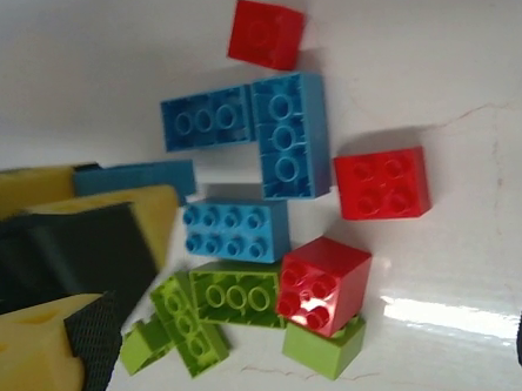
The red cube at pixel x=266, y=33 measures 37 mm across.
The photo places the red cube at pixel x=266, y=33 at a depth of 238 mm.
The small red block at pixel x=322, y=283 sits 210 mm from the camera.
The red cube at pixel x=266, y=33 and the small red block at pixel x=322, y=283 sit about 127 mm from each other.
